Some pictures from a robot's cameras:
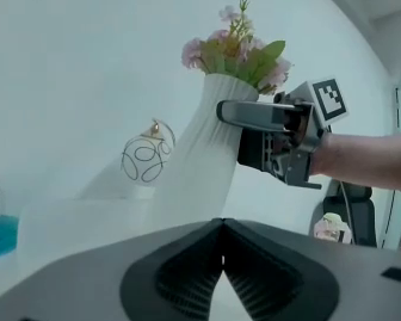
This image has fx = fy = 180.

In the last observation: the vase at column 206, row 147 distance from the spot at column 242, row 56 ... 11.5 cm
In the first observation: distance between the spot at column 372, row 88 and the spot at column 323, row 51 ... 92.7 cm
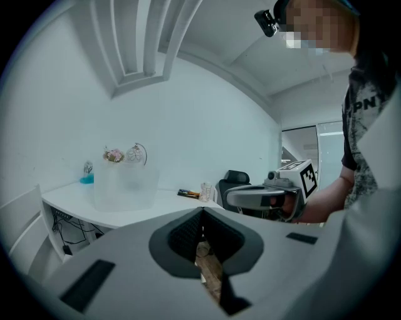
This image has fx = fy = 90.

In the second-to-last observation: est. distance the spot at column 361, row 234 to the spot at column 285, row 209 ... 61.7 cm
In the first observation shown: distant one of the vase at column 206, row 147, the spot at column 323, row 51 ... The spot at column 323, row 51
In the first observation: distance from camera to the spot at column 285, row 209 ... 81.0 cm
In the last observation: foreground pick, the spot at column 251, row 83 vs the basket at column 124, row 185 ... The basket at column 124, row 185
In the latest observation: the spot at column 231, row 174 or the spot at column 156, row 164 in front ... The spot at column 156, row 164
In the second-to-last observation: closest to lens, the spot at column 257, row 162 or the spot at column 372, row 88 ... The spot at column 257, row 162
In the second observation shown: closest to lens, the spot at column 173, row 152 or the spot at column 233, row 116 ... The spot at column 173, row 152
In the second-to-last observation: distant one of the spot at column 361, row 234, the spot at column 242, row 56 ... The spot at column 361, row 234
